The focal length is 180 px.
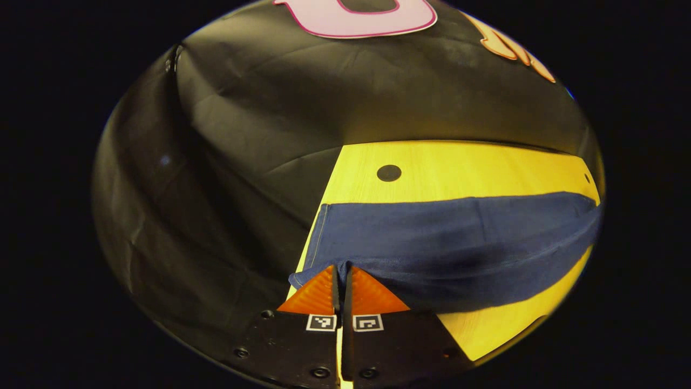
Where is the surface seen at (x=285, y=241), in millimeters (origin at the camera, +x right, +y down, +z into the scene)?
(-201, 169, 541)

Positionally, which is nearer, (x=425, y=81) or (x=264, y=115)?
(x=425, y=81)

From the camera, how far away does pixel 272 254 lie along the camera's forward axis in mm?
507

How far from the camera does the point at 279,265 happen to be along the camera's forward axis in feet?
1.710

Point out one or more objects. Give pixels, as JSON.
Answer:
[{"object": "yellow wood-grain table", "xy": [459, 162]}]

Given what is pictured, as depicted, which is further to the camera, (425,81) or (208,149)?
(208,149)

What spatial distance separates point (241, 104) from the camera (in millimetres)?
271

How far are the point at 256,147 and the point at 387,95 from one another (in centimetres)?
32.7

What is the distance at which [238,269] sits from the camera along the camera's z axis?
0.400 meters

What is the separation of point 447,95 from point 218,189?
576 millimetres

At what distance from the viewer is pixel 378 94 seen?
229mm

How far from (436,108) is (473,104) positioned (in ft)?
0.228

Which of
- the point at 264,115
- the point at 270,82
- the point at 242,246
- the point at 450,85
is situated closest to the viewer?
the point at 450,85

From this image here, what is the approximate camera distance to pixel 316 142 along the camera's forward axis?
35.9 centimetres

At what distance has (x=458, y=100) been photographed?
188mm

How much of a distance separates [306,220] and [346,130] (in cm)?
37.4

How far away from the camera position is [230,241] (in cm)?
40.8

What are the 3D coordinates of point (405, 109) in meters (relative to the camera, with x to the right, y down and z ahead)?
(0.102, -0.171, 0.246)
